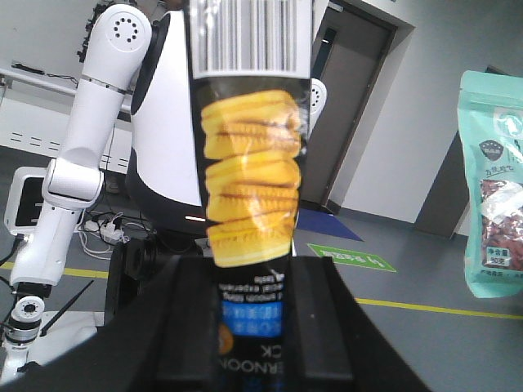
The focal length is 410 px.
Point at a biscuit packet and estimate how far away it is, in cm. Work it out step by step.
Location: (491, 98)
Opposite edges: (490, 73), (490, 296)
Apparent size = 296 − 73 = 223 px
Real size ≈ 18.3 cm
Depth = focal length × real size ÷ apparent size = 410 × 18.3 ÷ 223 = 33.6 cm
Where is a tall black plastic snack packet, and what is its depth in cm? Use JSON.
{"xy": [249, 45], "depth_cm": 8.5}
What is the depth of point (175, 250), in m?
0.88
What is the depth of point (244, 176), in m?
0.09
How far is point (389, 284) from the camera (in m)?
3.02
